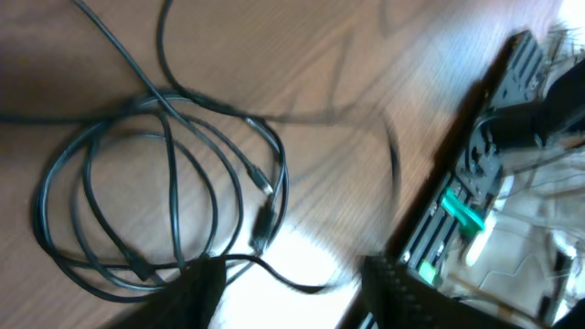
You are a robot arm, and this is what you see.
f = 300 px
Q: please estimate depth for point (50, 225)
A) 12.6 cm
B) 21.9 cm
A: B
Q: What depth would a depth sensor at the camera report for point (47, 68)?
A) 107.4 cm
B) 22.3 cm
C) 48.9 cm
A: B
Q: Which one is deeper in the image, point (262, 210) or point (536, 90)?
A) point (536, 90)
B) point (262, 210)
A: A
